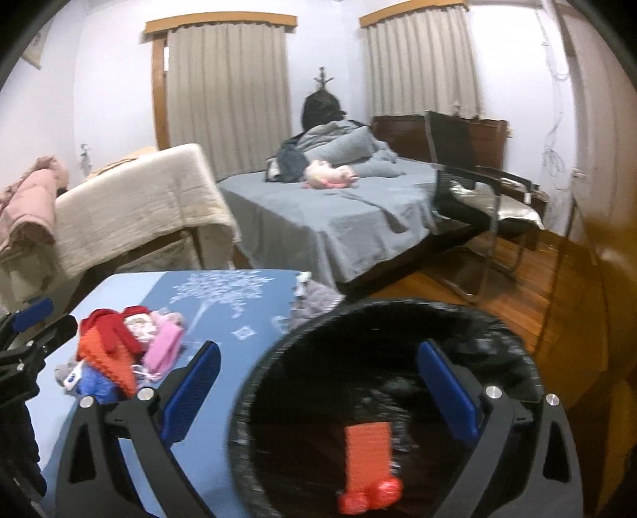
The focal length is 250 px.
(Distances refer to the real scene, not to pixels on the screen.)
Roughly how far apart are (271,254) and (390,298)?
40.71 inches

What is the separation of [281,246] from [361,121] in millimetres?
2740

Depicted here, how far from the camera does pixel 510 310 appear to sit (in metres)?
0.97

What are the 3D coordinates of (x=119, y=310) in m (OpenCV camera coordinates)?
(-0.421, 0.082, 0.385)

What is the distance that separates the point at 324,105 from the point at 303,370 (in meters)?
3.17

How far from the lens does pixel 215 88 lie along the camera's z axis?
1.94 metres

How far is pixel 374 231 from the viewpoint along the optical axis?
3.352 feet

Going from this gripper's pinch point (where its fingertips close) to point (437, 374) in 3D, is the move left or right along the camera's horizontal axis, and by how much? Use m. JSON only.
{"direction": "right", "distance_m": 0.047}

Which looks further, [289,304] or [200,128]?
[200,128]

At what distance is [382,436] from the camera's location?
29.5cm

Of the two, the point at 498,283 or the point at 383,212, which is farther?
the point at 498,283

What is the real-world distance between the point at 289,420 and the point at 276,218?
3.137ft

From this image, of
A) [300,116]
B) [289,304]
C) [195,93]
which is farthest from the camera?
[300,116]

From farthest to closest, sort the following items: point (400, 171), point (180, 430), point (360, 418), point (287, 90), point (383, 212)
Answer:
point (287, 90) → point (400, 171) → point (383, 212) → point (360, 418) → point (180, 430)

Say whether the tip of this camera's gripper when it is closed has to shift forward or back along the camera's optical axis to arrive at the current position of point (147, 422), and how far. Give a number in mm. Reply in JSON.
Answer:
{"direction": "back", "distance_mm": 81}

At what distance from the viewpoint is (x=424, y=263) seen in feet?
4.61

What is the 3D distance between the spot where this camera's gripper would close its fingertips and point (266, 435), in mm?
167

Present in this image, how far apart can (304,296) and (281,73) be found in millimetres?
3067

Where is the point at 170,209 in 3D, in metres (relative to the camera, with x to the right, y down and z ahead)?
(-0.480, -0.203, 0.672)

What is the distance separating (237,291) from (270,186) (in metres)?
1.27

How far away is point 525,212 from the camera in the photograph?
2.730 ft

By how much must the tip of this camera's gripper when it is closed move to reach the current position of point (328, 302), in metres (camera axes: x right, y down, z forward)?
(0.019, 0.027, 0.376)

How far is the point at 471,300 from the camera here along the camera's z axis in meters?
1.05

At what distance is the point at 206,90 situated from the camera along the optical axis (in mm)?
1896

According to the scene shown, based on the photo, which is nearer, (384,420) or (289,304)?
(384,420)

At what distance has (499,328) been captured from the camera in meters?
0.24

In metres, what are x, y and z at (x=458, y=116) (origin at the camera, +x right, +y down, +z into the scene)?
(1.414, -1.578, 1.817)
